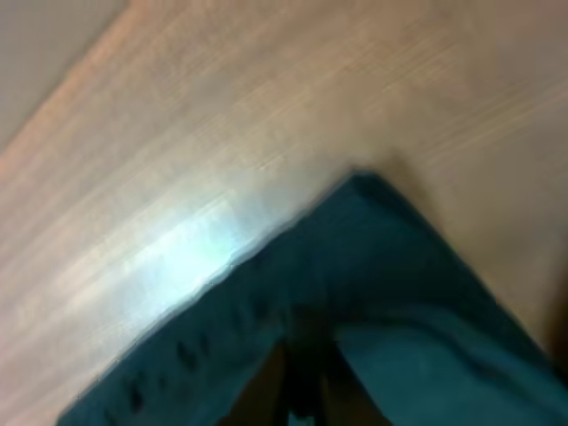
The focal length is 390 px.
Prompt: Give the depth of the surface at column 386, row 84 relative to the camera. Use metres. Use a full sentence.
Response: Relative to the camera, the surface at column 386, row 84 sits at a depth of 0.221 metres.

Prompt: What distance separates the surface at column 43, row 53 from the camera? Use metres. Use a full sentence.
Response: The range from the camera to the surface at column 43, row 53 is 0.300 metres.

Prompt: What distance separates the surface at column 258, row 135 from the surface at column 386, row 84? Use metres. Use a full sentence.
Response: The distance of the surface at column 258, row 135 from the surface at column 386, row 84 is about 0.090 metres.

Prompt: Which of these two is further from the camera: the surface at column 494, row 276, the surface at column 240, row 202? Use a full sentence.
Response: Between the surface at column 240, row 202 and the surface at column 494, row 276, the one that lies farther from the camera is the surface at column 240, row 202.

